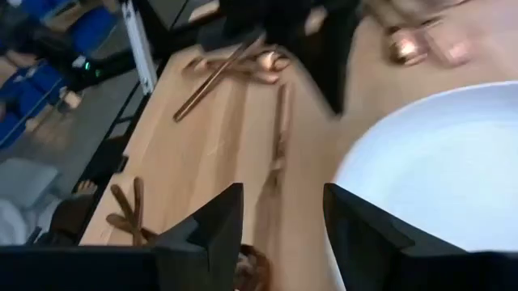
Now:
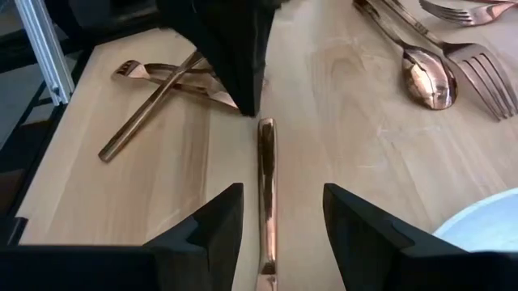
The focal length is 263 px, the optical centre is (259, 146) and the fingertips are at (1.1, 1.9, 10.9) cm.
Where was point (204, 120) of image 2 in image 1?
[243, 90]
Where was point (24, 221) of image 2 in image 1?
[126, 158]
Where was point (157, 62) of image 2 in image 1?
[214, 58]
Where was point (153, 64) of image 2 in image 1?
[211, 60]
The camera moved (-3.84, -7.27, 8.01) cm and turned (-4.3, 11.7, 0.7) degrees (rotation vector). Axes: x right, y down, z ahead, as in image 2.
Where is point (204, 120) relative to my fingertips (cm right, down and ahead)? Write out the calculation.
In image 1: (243, 90)
Lens distortion: small
Corrected for the turn = (243, 90) rotated by (4.3, -11.7, -0.7) degrees = (186, 67)
Disparity in y = 67 − 120 = -53 px
Pixels from centre = 67 − 146 = -79 px
Depth = (focal length × move down − pixels from centre × move ahead) / disparity = (263 × (-7.27) − (-79) × 8.01) / (-53) = (-1912.01 − (-632.79)) / (-53) = -1279.22 / (-53) = 24.1 cm
Right of the camera = (x − centre x) × depth / focal length = (204 − 259) × 24.1 / 263 = -5.0 cm
Down from the camera = (y − centre y) × depth / focal length = (120 − 146) × 24.1 / 263 = -2.4 cm
From the fingertips = (right, down, depth) − fingertips = (-5.0, -2.4, 24.1) − (1.1, 1.9, 10.9) = (-6.1, -4.3, 13.2) cm
Between the fingers? no
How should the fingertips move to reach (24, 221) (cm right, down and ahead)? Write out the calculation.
In image 1: (126, 158)
Lens distortion: small
Corrected for the turn = (126, 158) rotated by (4.3, -11.7, -0.7) degrees = (50, 141)
Disparity in y = 141 − 221 = -80 px
Pixels from centre = 141 − 146 = -5 px
Depth = (focal length × move down − pixels from centre × move ahead) / disparity = (263 × (-7.27) − (-5) × 8.01) / (-80) = (-1912.01 − (-40.05)) / (-80) = -1871.96 / (-80) = 23.4 cm
Right of the camera ≈ -21.2 cm
Down from the camera ≈ 6.7 cm
From the fingertips = (right, down, depth) − fingertips = (-21.2, 6.7, 23.4) − (1.1, 1.9, 10.9) = (-22.3, 4.8, 12.5) cm
Between the fingers? no
